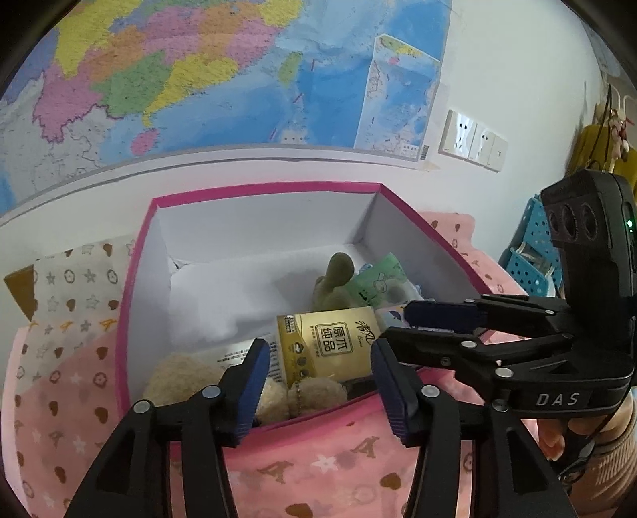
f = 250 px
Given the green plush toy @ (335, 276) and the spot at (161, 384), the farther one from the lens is the green plush toy @ (335, 276).
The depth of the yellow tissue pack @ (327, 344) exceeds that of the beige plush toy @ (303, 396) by 35 mm.
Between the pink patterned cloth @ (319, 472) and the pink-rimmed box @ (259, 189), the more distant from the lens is the pink-rimmed box.
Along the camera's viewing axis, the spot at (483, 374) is 74 mm out.
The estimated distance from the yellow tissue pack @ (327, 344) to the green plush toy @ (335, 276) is 86 mm.
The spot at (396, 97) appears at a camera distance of 289 mm.
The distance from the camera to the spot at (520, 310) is 118 mm.
